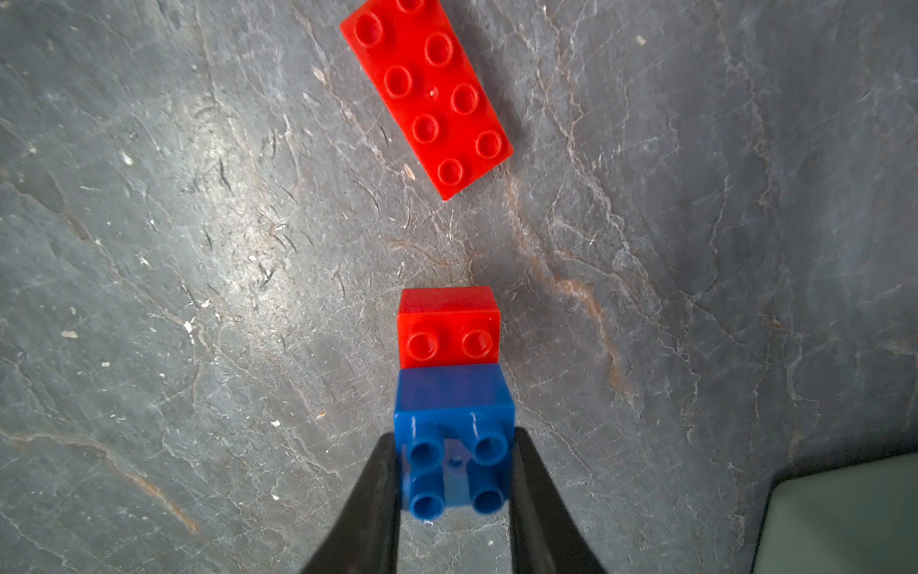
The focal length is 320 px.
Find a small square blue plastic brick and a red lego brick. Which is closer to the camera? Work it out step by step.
Small square blue plastic brick: at (454, 419), depth: about 8.4 cm
Red lego brick: at (399, 34), depth: about 10.6 cm
Comparison: 8.4 < 10.6
Closer: small square blue plastic brick
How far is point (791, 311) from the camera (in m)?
0.173
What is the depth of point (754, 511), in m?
0.225
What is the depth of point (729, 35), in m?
0.129
